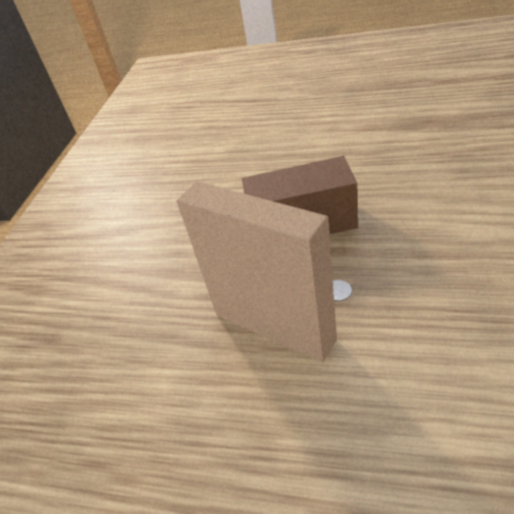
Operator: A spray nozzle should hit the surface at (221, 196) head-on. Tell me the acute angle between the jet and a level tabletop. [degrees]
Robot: 90
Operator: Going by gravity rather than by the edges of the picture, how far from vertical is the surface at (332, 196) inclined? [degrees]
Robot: 0
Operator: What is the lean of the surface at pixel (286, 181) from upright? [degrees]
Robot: 90
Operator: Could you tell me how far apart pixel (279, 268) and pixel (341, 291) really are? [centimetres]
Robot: 13
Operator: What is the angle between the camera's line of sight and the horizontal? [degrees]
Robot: 44
